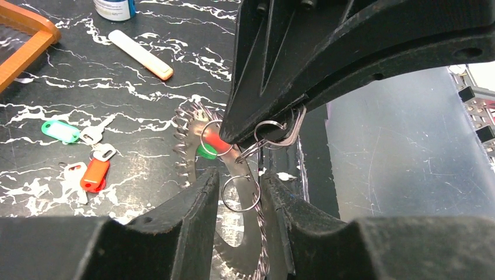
[INFO] required lateral move for the green key at (204, 153): left
[INFO] the green-headed key at (59, 129) offset left or right of the gripper: left by 234 mm
[INFO] the orange cap depth (from camera): 397 mm
[INFO] forward fingertip travel left to the green key at (204, 153): 139 mm
[INFO] the orange cap L/R of the gripper: left
[INFO] forward gap from fingertips along the approach axis to the green-headed key at (59, 129): 137 mm
